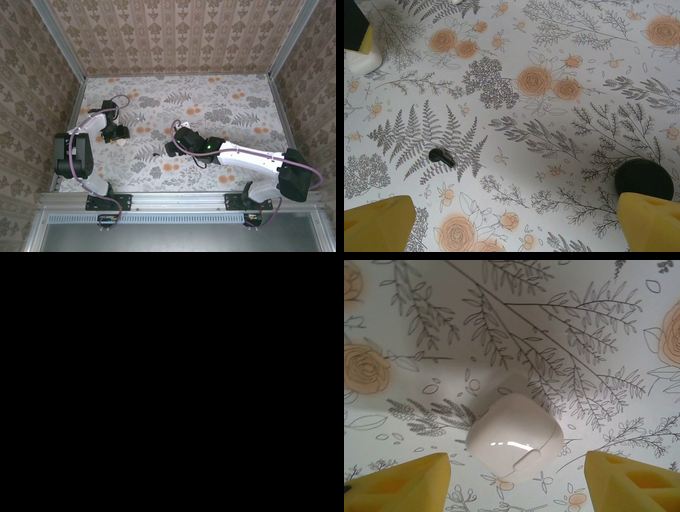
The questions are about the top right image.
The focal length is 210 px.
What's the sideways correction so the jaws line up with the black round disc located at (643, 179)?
12.1 centimeters right or so.
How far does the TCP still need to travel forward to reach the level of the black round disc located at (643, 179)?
Around 8.0 centimeters to go.
